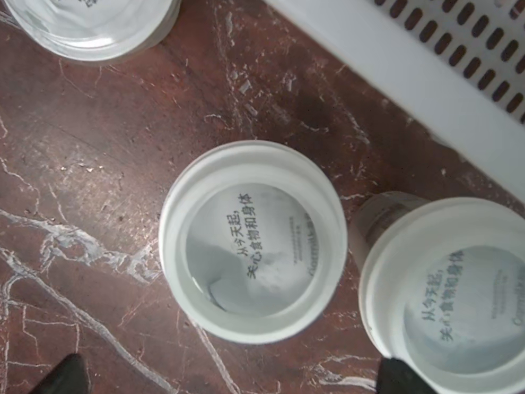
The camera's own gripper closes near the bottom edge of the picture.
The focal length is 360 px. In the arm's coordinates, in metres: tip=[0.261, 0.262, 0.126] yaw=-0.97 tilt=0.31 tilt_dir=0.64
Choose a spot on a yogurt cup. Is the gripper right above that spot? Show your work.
Yogurt cup: pixel (466, 294)
Going straight down, the gripper lands at: (232, 306)
Gap right in the picture ≈ 0.091 m
Gap up in the picture ≈ 0.000 m
Picture right, in the arm's axes = (cos(yaw), sin(yaw)) = (cos(-0.97), sin(-0.97)) = (0.565, -0.825)
Picture up, in the arm's axes = (-sin(yaw), cos(yaw)) = (0.825, 0.565)
Move = gap right · picture right + gap up · picture up = 0.091 · (0.565, -0.825) + 0.000 · (0.825, 0.565) = (0.051, -0.075) m
Goal = tip + move = (0.261, 0.262) + (0.051, -0.075) = (0.312, 0.187) m
Distance to move = √(0.051² + (-0.075)²) = 0.091 m
Lined up (within 0.02 m)? 0.091 ≥ 0.02, so no
